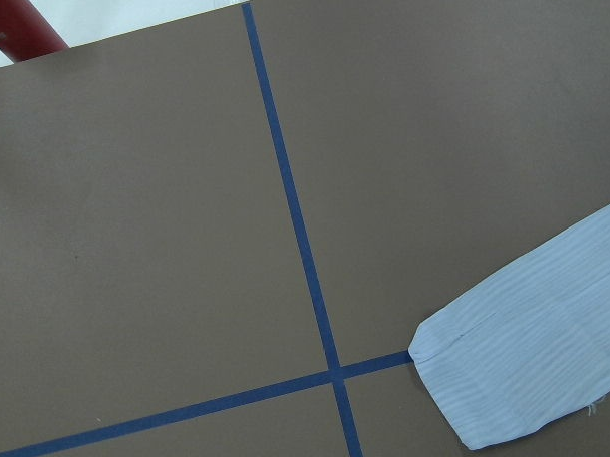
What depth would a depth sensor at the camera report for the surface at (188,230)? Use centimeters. Close to 43.9 centimetres.
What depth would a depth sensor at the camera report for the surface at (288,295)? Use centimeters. Close to 41.1 centimetres.
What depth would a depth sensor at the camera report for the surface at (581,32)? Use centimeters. Close to 46.0 centimetres.
